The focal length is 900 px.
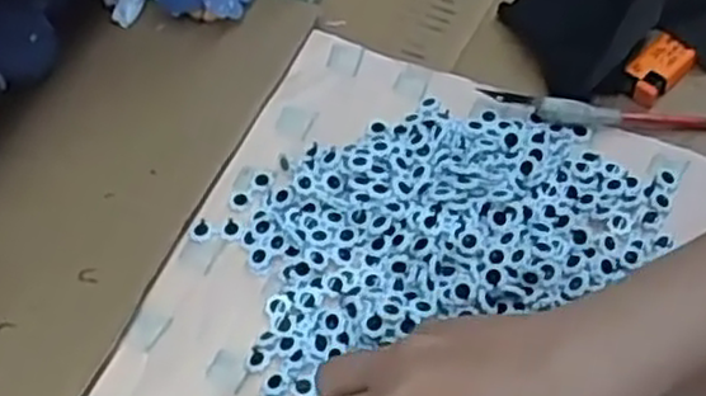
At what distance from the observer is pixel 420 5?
50.9cm

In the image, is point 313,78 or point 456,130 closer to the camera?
point 456,130

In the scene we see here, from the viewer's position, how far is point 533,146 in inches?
17.00

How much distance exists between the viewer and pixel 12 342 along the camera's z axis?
405 millimetres

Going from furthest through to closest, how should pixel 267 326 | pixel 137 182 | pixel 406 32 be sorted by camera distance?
pixel 406 32
pixel 137 182
pixel 267 326

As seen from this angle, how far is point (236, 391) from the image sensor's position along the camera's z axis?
392 mm

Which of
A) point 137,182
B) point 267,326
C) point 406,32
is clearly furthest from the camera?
point 406,32

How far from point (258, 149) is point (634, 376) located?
0.776ft

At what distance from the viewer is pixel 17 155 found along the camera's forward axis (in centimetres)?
47.1

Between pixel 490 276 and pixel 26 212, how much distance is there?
0.23 meters

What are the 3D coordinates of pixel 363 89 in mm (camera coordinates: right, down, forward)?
(6, -57, 485)

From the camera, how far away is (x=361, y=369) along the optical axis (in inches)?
13.09

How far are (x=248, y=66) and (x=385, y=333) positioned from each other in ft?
0.60

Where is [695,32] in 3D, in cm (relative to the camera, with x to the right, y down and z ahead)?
(17.6, -8.6, 45.8)

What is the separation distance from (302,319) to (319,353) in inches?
0.77

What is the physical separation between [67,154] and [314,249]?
13.9cm

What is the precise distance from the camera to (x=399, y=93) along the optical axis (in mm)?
480

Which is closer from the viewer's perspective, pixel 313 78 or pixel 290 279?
pixel 290 279

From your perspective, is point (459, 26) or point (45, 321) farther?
point (459, 26)

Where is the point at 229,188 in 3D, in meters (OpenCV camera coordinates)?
(-0.060, -0.004, 0.455)

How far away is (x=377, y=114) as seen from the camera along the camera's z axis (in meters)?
0.47

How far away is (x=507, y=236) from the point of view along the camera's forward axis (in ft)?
1.33

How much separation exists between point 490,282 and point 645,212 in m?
0.09
